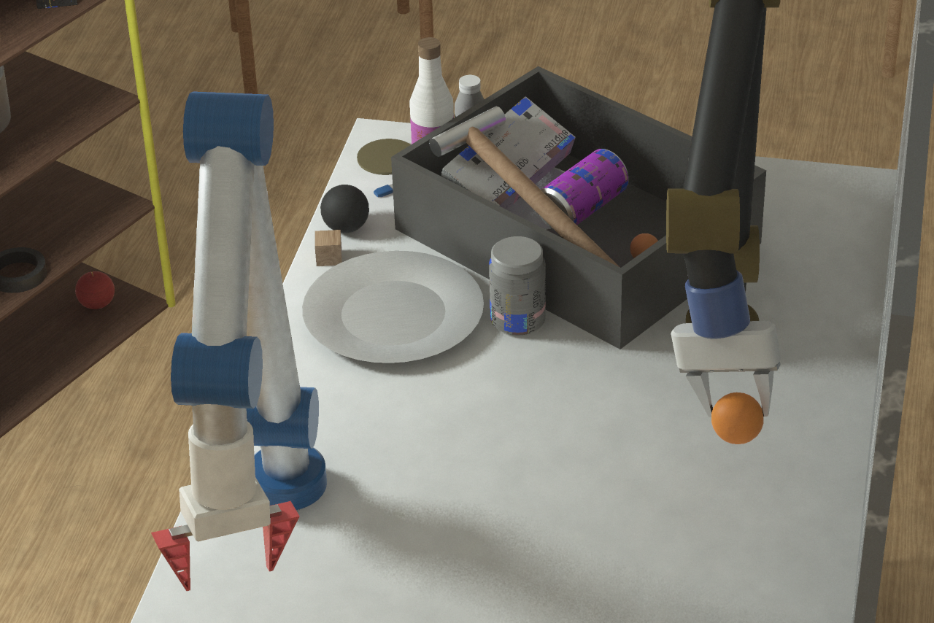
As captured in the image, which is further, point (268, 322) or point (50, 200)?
point (50, 200)

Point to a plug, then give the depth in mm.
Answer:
(384, 190), 3096 mm

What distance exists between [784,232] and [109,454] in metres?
1.42

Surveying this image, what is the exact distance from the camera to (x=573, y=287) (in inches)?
111.19

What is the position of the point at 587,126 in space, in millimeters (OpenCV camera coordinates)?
(170, -260, 3104)

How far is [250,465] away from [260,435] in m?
0.31

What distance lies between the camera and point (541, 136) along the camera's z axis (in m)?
3.00

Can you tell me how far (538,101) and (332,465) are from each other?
74.0 cm

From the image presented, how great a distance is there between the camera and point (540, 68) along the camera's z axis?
312.7cm

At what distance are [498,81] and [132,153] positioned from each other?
2.648 feet

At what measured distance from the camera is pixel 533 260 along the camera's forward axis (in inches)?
109.57

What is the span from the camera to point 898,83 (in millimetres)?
4752

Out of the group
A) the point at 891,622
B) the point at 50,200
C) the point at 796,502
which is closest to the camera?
the point at 796,502

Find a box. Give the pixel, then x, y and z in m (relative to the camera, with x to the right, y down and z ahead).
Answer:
[521,146], at (0.073, -0.223, 2.982)

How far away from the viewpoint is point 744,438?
8.208ft

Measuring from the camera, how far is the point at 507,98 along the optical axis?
3090mm

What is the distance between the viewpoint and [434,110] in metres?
3.01

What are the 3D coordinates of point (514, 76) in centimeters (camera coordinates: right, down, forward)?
(10.3, -51.2, 481.1)

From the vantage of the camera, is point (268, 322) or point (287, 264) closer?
point (268, 322)
